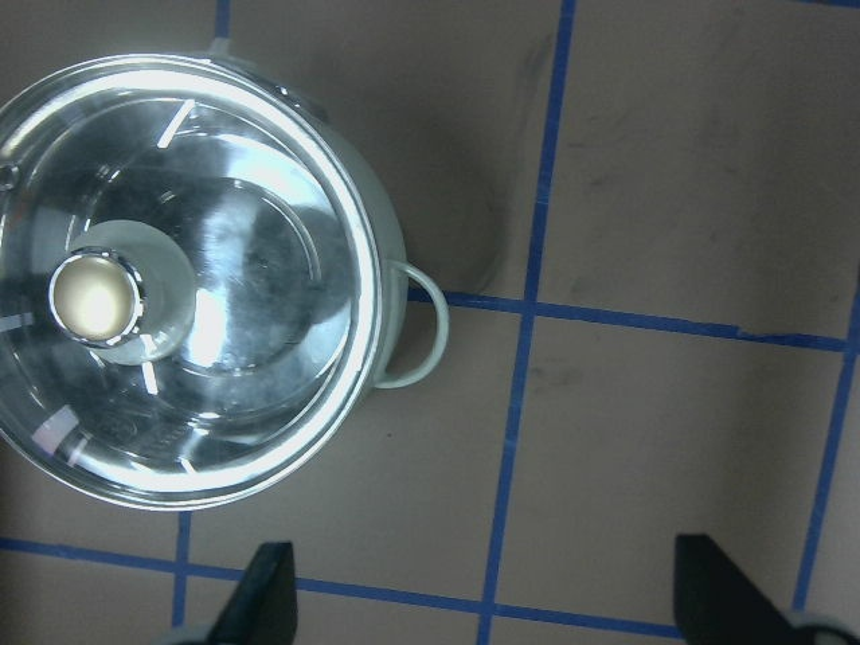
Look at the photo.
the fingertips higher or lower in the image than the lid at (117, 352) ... lower
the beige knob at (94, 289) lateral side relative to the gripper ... left
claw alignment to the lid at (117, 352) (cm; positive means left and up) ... [+16.1, +3.2]
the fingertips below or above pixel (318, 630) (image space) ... above
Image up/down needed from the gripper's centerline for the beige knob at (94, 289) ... up
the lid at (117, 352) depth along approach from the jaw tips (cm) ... 13.6
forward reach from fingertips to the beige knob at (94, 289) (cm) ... 11.5
